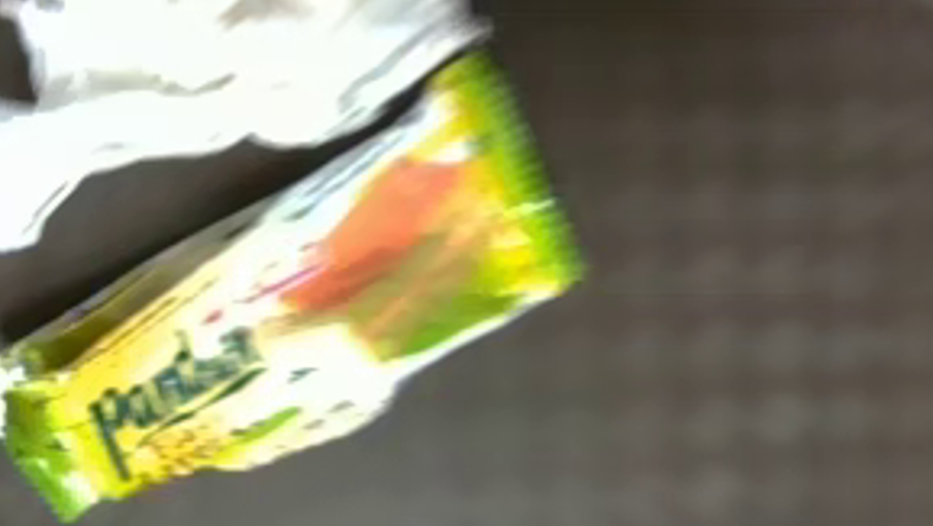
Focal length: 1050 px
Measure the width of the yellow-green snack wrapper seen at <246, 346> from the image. 5.6 centimetres
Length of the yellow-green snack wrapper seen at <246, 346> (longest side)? 13.9 centimetres
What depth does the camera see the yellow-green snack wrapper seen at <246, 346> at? 24.2 centimetres
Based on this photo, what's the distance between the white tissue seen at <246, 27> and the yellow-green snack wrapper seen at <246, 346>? 7.1 centimetres
